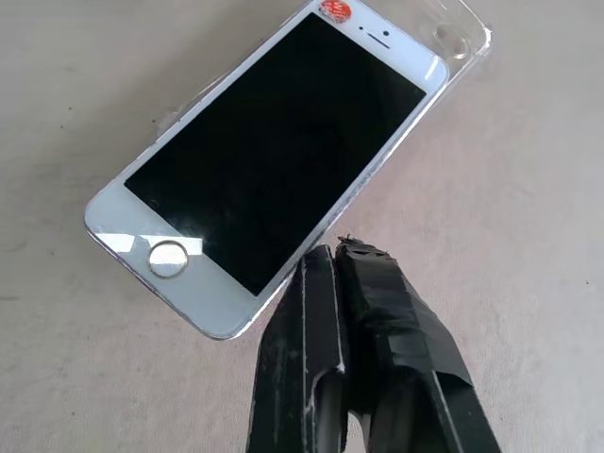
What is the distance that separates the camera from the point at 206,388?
0.351ft

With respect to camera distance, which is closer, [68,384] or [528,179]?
[68,384]

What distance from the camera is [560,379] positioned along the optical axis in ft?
0.412

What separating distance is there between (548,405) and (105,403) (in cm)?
13.9

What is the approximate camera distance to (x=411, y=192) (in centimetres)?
13.4

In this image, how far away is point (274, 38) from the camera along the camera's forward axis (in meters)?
0.122

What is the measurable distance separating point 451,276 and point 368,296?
7.5cm

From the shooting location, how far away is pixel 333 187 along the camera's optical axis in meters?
0.113

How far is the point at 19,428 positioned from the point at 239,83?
0.114 m

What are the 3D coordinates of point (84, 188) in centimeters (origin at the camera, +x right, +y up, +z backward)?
(-6.7, 1.2, -11.6)

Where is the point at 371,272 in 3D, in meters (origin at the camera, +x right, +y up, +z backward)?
(0.014, -0.009, -0.073)

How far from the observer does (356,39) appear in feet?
0.435

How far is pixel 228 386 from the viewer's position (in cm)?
10.8

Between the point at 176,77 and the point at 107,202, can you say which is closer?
the point at 107,202

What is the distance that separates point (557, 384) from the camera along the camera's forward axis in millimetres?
125

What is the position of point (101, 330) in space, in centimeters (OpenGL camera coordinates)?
(-5.7, -3.0, -10.6)

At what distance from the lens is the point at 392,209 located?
0.131 meters

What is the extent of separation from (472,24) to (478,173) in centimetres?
6.6

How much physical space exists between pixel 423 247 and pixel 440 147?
0.040 meters

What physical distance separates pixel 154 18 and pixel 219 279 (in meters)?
0.104
